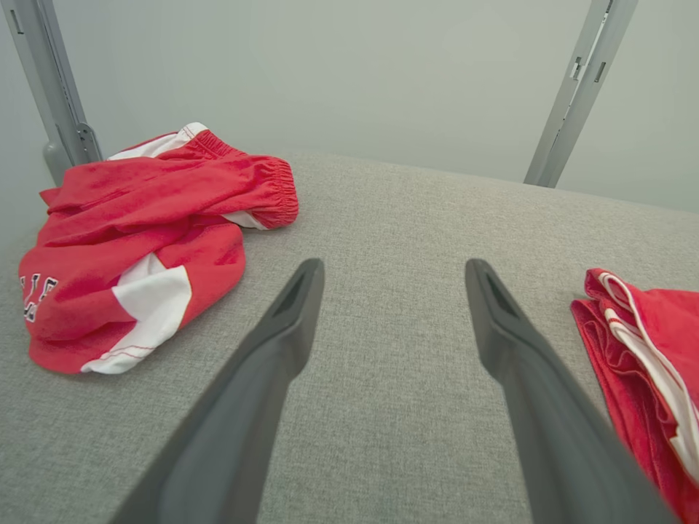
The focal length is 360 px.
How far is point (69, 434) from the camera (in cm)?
16.2
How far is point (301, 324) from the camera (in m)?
0.081
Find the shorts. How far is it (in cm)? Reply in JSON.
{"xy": [146, 219], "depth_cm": 22.8}
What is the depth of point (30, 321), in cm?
17.5
